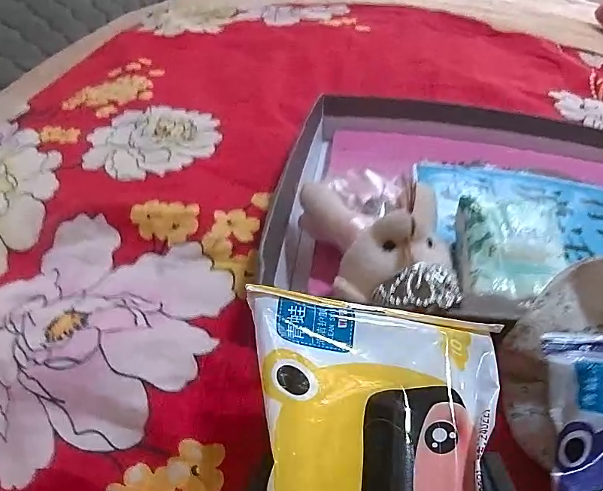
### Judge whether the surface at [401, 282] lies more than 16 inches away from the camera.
No.

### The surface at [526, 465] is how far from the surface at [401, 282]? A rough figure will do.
About 3 inches apart.

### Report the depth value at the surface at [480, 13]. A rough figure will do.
It's roughly 30 inches from the lens.

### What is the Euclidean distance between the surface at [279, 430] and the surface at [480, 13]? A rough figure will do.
Straight line: 35 inches.

